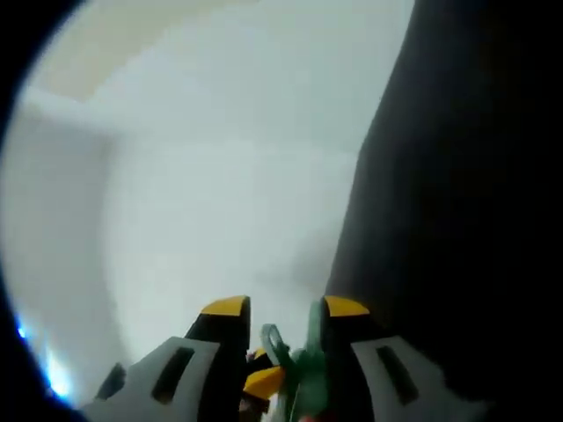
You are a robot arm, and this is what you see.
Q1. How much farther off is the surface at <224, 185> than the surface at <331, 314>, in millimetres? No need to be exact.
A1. About 584 mm.

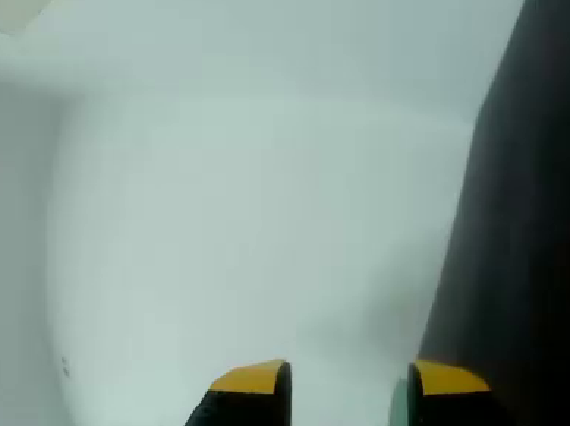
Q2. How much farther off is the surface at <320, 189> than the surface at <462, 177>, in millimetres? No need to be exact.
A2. About 119 mm.

